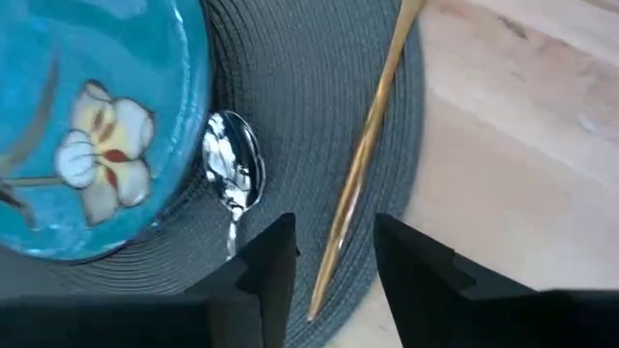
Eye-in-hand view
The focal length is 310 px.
Can you tell me which is farther away, the spot at pixel (150,331) or the spot at pixel (213,107)?
The spot at pixel (213,107).

Please tell me the depth of the spot at pixel (262,36) as seen from the camera.
About 17.0 cm.

Compute the depth of the spot at pixel (173,117) in camera coordinates.
About 17.3 cm.

For the spot at pixel (532,253) and the spot at pixel (148,234), which is farther from the camera?
The spot at pixel (148,234).

